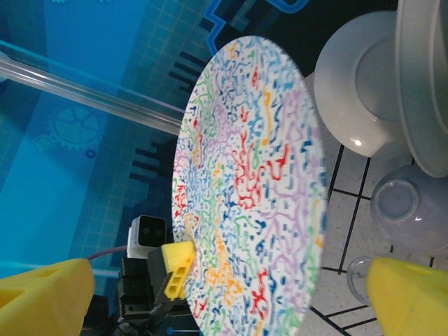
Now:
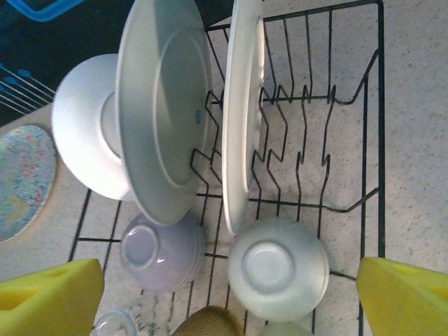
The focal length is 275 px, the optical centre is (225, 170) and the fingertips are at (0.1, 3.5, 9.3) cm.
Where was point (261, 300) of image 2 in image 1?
out of view
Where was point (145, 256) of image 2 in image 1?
[402, 210]
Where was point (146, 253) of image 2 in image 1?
[403, 208]
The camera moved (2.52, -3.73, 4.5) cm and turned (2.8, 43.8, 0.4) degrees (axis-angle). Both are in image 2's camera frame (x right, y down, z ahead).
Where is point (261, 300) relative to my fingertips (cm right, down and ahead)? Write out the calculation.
In image 1: out of view, so can't triangulate
Estimated depth: about 26.3 cm
Right of the camera = (x - centre x) * depth / focal length = (261 - 225) * 26.3 / 275 = 3.4 cm
Down from the camera = (y - centre y) * depth / focal length = (300 - 170) * 26.3 / 275 = 12.4 cm
Offset = (right, down, depth) - fingertips = (3.4, 12.4, 26.3) - (0.1, 3.5, 9.3) = (3.3, 8.9, 17.0) cm
Would the fingertips close on that exact spot? no
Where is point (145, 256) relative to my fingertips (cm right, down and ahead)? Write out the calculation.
In image 1: (402, 210)
Lens distortion: small
Corrected for the turn = (402, 210) rotated by (-2.8, -43.8, -0.4) degrees = (172, 217)
Disparity in y = 217 - 256 = -39 px
Pixels from centre = 217 - 170 = 47 px
Depth = (focal length * move down - pixels from centre * move ahead) / disparity = (275 * (-3.73) - 47 * 4.5) / (-39) = (-1025.75 - 211.5) / (-39) = -1237.25 / (-39) = 31.7 cm
Right of the camera = (x - centre x) * depth / focal length = (145 - 225) * 31.7 / 275 = -9.2 cm
Down from the camera = (y - centre y) * depth / focal length = (256 - 170) * 31.7 / 275 = 9.9 cm
Offset = (right, down, depth) - fingertips = (-9.2, 9.9, 31.7) - (0.1, 3.5, 9.3) = (-9.3, 6.4, 22.4) cm
Would the fingertips close on that exact spot? no
